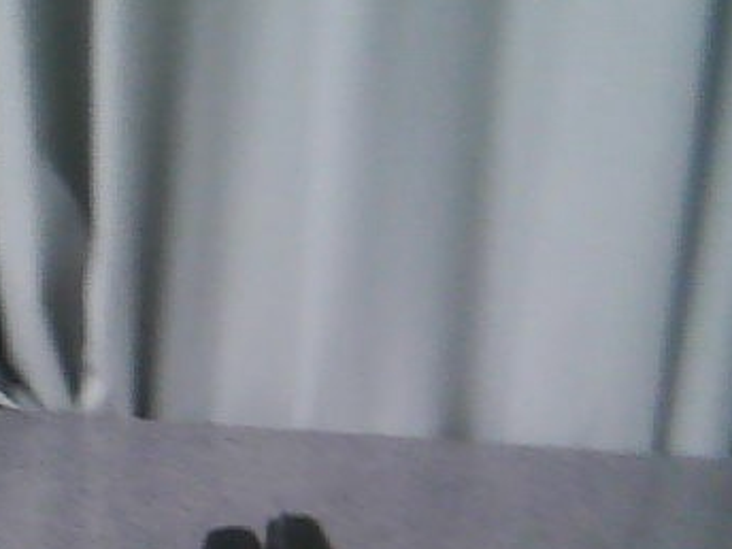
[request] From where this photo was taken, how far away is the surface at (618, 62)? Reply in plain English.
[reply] 24.6 in or so.
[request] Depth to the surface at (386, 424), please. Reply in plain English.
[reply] Around 27.6 in.
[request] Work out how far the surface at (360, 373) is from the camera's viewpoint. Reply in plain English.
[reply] 27.2 in.
